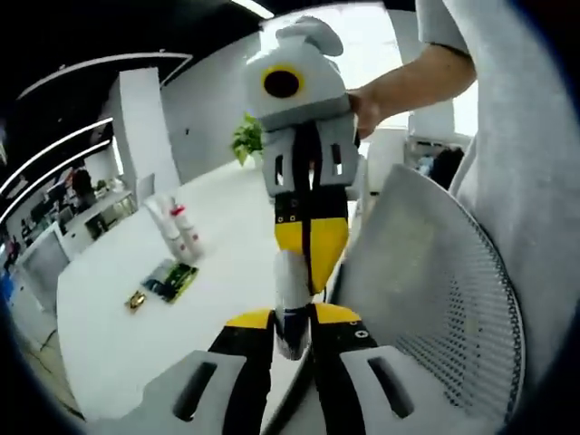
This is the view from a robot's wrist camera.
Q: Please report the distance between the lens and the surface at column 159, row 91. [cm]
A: 195.2 cm
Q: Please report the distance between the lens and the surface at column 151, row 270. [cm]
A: 40.3 cm
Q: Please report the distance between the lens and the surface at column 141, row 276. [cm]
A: 38.1 cm
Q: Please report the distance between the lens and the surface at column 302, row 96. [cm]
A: 11.3 cm
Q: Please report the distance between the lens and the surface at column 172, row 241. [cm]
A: 38.1 cm
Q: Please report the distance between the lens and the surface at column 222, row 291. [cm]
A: 34.0 cm
